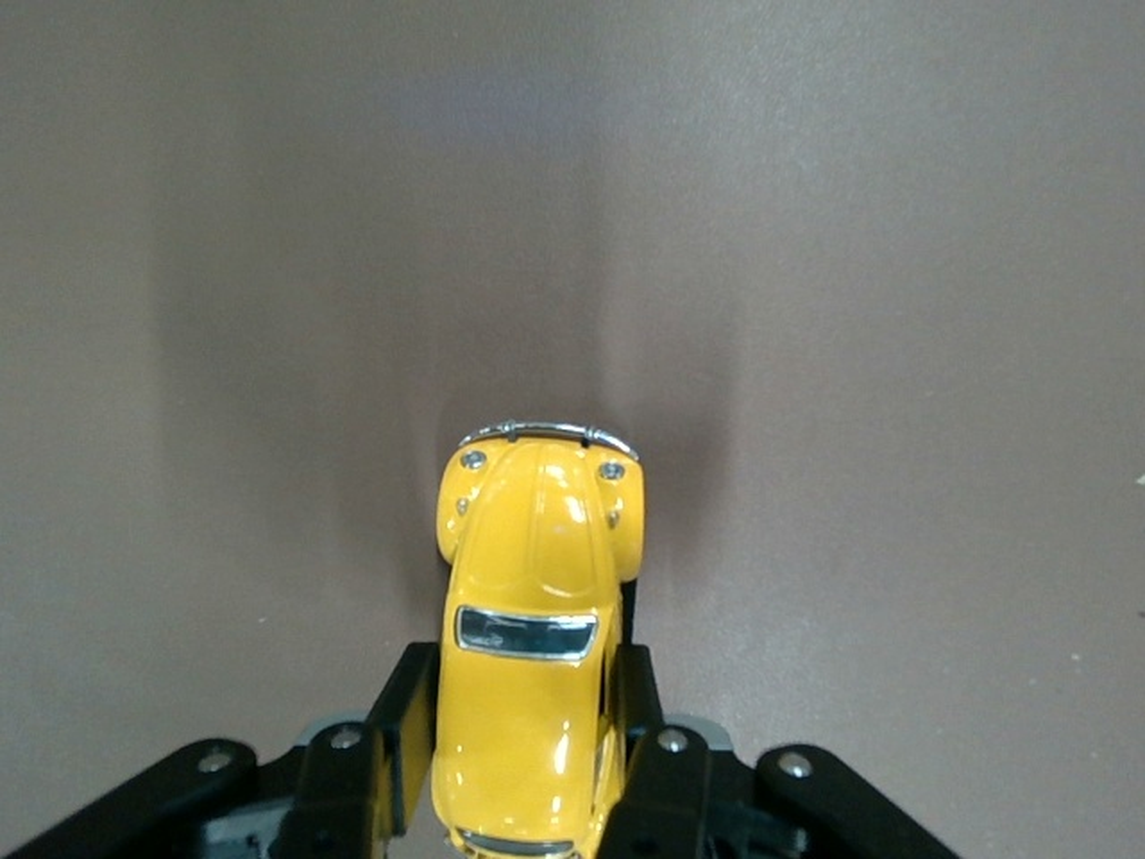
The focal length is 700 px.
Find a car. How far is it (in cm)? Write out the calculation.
Position in the image: (535, 637)
Edges: (441, 638), (620, 642)
Apparent size = sqrt((620 - 441)**2 + (642 - 638)**2) = 179 px
True size ~ 3.8 cm
Depth = focal length * true size / apparent size = 700 * 3.8 / 179 = 14.9 cm
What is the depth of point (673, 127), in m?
0.159
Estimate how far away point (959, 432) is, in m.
0.165
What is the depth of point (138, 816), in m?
0.097
